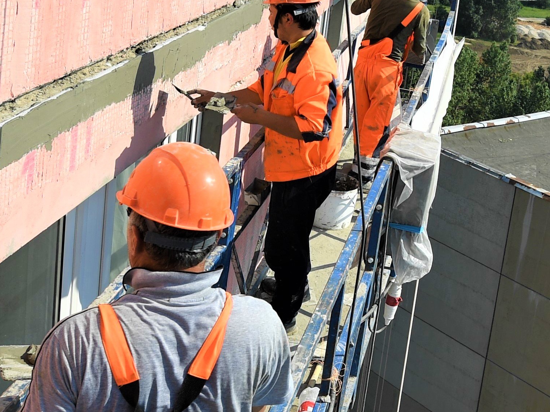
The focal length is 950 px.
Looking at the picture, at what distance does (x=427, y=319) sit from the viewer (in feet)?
59.0

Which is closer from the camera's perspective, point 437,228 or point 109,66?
point 109,66

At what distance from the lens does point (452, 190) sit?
16789 millimetres

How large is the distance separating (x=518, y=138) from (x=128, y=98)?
1611 cm

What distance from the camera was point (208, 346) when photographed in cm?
278

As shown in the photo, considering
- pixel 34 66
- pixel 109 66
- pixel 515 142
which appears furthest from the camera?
pixel 515 142

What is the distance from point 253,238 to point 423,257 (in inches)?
60.3

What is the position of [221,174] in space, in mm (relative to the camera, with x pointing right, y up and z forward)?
(-165, 102, 2997)

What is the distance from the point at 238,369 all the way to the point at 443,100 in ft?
24.4

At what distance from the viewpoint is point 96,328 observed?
2690mm

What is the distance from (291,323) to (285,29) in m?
2.00

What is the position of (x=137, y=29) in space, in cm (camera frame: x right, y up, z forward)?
(-67, 88, 470)

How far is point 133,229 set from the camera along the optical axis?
2.95 metres

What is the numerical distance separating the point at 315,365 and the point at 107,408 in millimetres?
3303

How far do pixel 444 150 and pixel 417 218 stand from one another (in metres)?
10.3

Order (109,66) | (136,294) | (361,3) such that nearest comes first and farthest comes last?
(136,294)
(109,66)
(361,3)

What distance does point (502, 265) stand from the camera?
646 inches

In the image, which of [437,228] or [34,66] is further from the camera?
[437,228]

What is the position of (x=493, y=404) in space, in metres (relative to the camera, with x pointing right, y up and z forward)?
(3.95, -3.57, 17.07)

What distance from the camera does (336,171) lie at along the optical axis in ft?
19.7

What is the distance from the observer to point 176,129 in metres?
6.09

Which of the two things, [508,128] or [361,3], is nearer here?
[361,3]

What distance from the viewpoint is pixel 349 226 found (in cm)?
767
